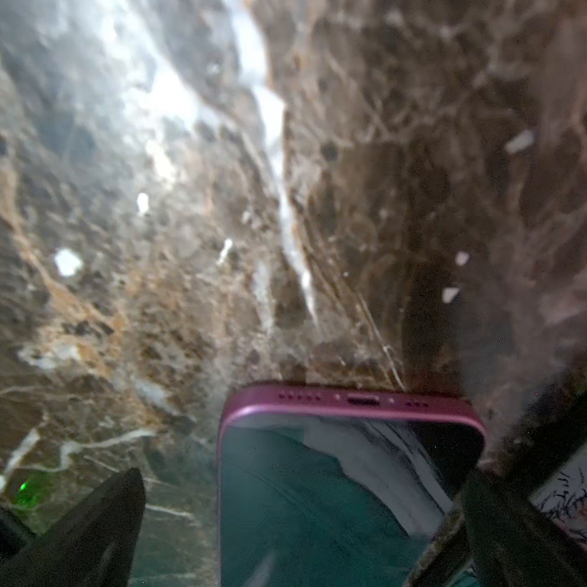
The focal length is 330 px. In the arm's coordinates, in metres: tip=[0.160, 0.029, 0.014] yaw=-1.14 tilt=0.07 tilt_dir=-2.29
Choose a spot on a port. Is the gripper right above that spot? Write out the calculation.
Port: pixel (366, 401)
Going straight down, the gripper lands at: (300, 487)
Error right in the image ≈ 0.017 m
Error up in the image ≈ 0.028 m
Image right, in the arm's axes = (cos(yaw), sin(yaw)) = (cos(-1.14), sin(-1.14)) = (0.418, -0.909)
Image up, in the arm's axes = (-sin(yaw), cos(yaw)) = (0.909, 0.418)
Move = error right * image right + error up * image up = 0.017 * (0.418, -0.909) + 0.028 * (0.909, 0.418) = (0.033, -0.004) m
Target = tip + move = (0.160, 0.029) + (0.033, -0.004) = (0.193, 0.025) m
Distance to move = sqrt(0.033^2 + (-0.004)^2) = 0.033 m
Lined up (within 0.02 m)? 0.033 >= 0.02, so no
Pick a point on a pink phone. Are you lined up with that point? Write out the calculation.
Pink phone: pixel (343, 469)
Going straight down, the gripper lands at: (300, 487)
Error right in the image ≈ 0.012 m
Error up in the image ≈ 0.008 m
Image right, in the arm's axes = (cos(yaw), sin(yaw)) = (cos(-1.14), sin(-1.14)) = (0.418, -0.909)
Image up, in the arm's axes = (-sin(yaw), cos(yaw)) = (0.909, 0.418)
Move = error right * image right + error up * image up = 0.012 * (0.418, -0.909) + 0.008 * (0.909, 0.418) = (0.012, -0.008) m
Target = tip + move = (0.160, 0.029) + (0.012, -0.008) = (0.172, 0.021) m
Distance to move = sqrt(0.012^2 + (-0.008)^2) = 0.014 m
Lined up (within 0.02 m)? 0.014 < 0.02, so yes
